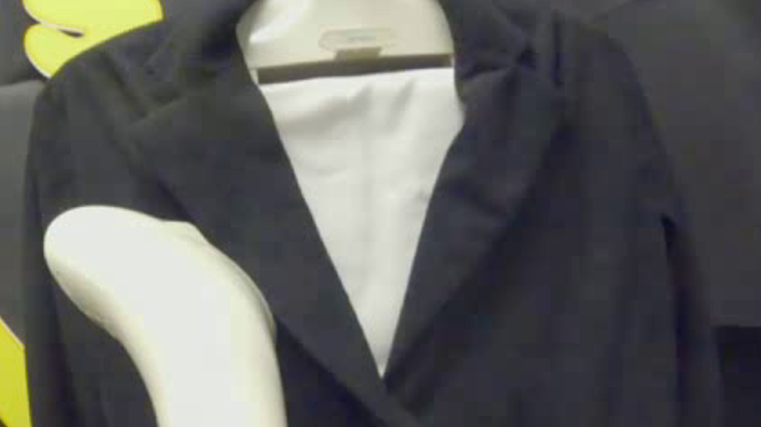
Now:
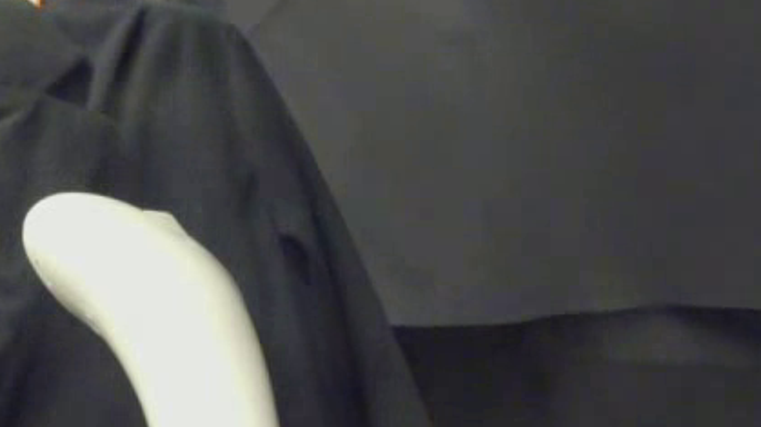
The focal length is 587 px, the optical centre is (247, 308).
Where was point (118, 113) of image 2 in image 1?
[564, 90]
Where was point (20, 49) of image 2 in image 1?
[485, 18]
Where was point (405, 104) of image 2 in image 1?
[705, 132]
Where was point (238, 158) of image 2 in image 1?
[642, 147]
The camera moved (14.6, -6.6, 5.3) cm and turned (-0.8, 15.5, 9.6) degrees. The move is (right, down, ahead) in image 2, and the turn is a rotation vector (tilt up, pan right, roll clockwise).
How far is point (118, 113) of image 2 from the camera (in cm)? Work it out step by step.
Match in image 1: (564, 90)
Lens distortion: too large to triangulate
Estimated depth ~ 27.8 cm
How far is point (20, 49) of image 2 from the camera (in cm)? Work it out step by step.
Match in image 1: (485, 18)
Lens distortion: too large to triangulate
Estimated depth ~ 26.3 cm
